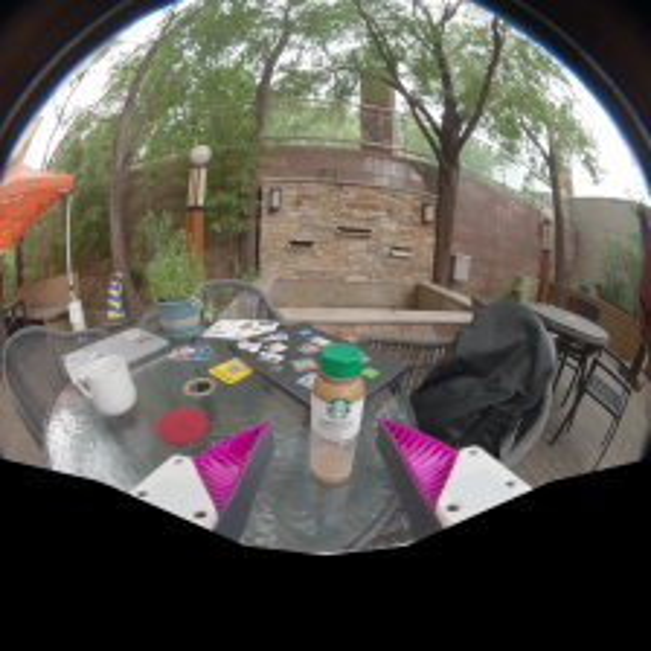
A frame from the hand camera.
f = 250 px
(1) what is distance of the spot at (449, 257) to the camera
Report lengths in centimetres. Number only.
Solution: 356.3
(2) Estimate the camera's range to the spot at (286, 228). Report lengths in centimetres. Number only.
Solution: 321.0
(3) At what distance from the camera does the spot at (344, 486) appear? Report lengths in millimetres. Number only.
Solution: 259
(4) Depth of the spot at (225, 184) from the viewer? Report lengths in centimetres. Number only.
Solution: 240.9
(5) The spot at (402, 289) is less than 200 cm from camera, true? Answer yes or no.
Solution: No.
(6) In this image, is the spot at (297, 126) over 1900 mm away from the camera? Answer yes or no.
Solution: Yes.
